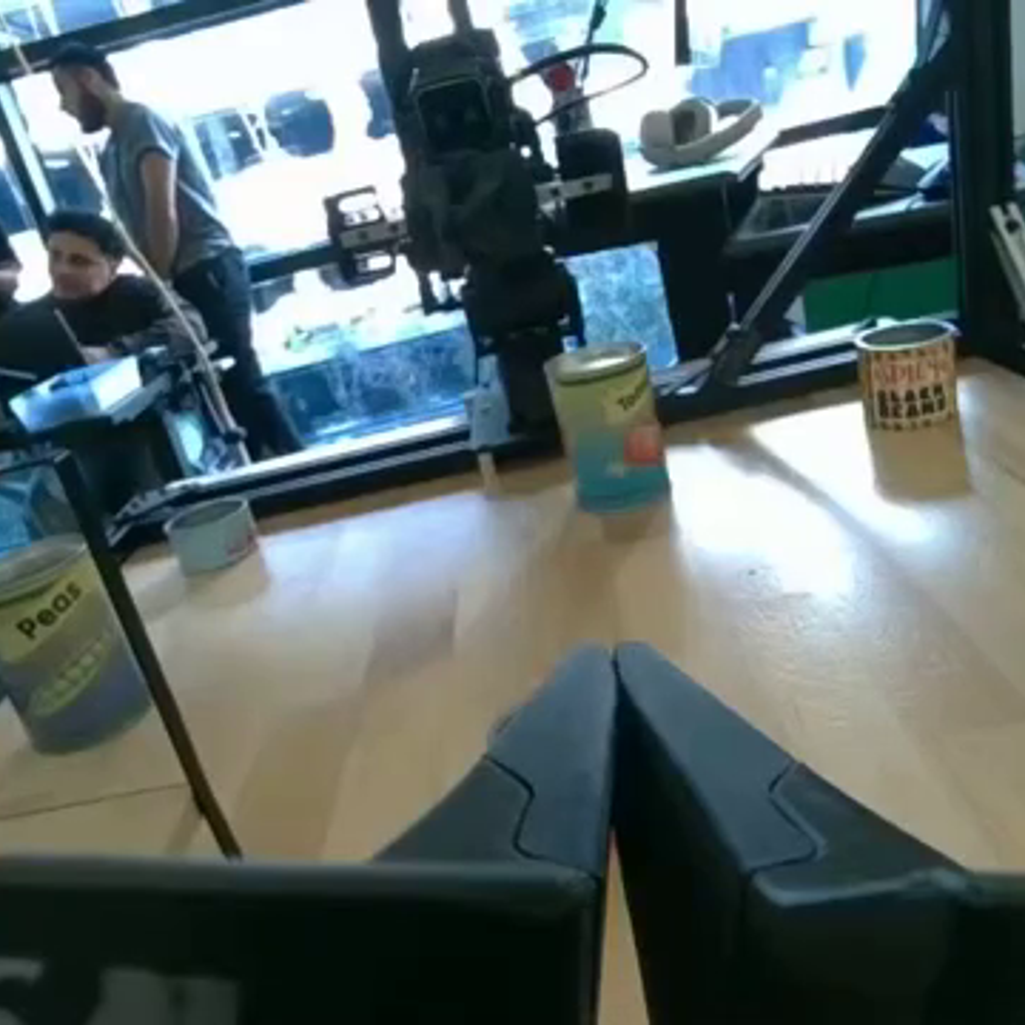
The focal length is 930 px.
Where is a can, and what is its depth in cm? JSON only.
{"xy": [32, 596], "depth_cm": 45.7}
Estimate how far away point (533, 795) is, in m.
0.068
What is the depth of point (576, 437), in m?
0.599
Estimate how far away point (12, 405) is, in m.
2.022
